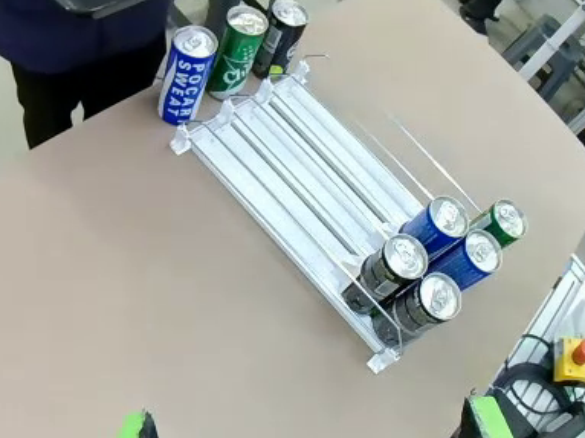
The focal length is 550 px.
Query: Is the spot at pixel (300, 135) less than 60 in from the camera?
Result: Yes
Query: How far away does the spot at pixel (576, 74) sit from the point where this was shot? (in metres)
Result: Roughly 2.856 m
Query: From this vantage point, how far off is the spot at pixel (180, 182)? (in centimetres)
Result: Roughly 66.3 cm
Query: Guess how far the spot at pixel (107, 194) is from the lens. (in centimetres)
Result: Roughly 62.3 cm
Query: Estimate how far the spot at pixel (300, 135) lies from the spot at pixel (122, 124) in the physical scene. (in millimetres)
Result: Roughly 238 mm
